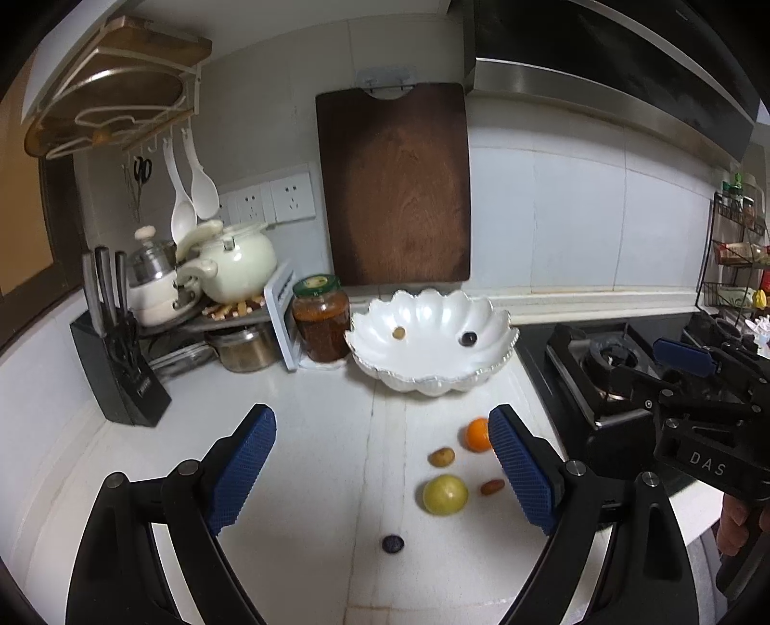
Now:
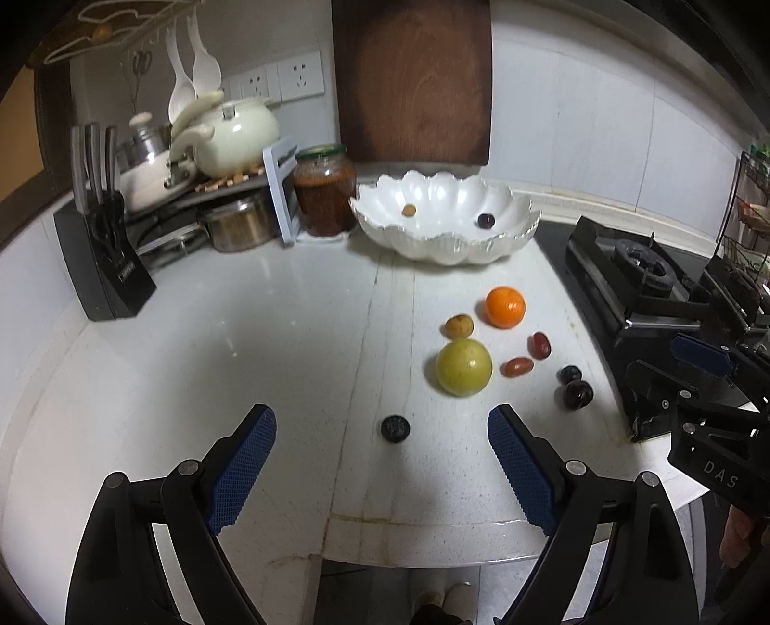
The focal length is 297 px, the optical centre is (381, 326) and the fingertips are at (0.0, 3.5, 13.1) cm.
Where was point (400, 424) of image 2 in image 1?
[397, 542]
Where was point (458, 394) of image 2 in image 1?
[441, 514]
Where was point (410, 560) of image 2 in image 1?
out of view
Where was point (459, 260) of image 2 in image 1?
[443, 392]
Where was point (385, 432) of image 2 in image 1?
[385, 547]
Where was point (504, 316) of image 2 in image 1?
[481, 444]
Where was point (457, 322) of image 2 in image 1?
[441, 455]
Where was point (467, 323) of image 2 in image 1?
[449, 455]
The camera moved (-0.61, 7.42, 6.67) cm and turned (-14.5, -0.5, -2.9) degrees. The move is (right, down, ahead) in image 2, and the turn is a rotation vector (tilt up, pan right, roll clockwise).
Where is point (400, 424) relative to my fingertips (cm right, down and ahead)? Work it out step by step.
In image 1: (397, 542)
Lens distortion: too large to triangulate
Depth by eye: about 21.7 cm
Right of the camera: about 1.5 cm
Down from the camera: about 7.5 cm
Offset = (right, down, depth) - fingertips = (1.5, 7.5, 21.7) - (0.0, 3.5, 13.1) = (1.5, 4.0, 8.6) cm
If I closed now, would that point be between the fingertips? no
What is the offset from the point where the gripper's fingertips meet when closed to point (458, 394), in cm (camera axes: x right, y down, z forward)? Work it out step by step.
In image 1: (441, 514)
Lens distortion: too large to triangulate
Depth by eye: about 23.5 cm
Right of the camera: about 6.4 cm
Down from the camera: about 5.6 cm
Offset = (right, down, depth) - fingertips = (6.4, 5.6, 23.5) - (0.0, 3.5, 13.1) = (6.4, 2.1, 10.4) cm
If I closed now, would that point be between the fingertips? no
